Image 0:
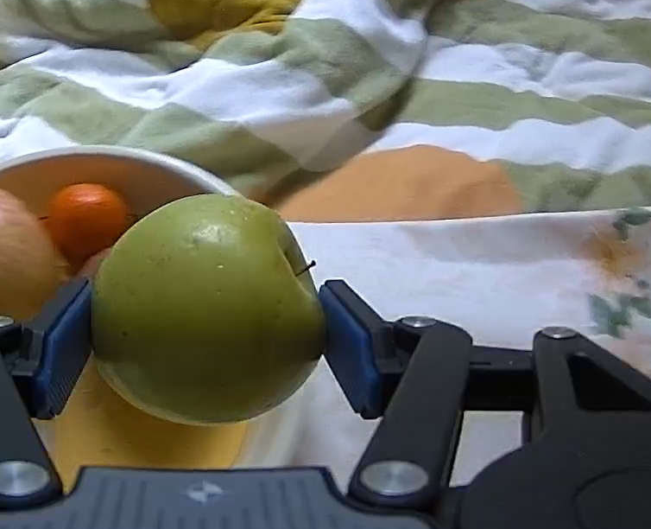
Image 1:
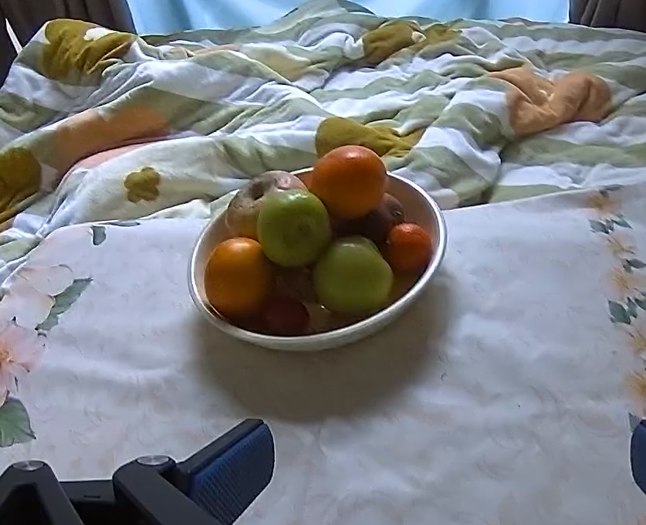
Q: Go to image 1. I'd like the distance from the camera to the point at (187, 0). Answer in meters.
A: 1.615 metres
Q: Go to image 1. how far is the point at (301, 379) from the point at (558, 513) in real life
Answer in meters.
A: 0.186 metres
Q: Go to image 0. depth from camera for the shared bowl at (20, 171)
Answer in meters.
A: 0.264 metres
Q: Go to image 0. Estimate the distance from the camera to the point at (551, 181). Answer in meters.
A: 0.467 metres
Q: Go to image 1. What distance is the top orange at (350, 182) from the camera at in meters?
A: 0.393 metres
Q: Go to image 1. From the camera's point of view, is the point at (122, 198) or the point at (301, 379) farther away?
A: the point at (122, 198)
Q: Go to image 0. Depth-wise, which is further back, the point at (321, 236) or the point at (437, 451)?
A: the point at (321, 236)
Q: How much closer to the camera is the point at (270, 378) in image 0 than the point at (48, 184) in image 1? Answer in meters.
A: 0.927 metres
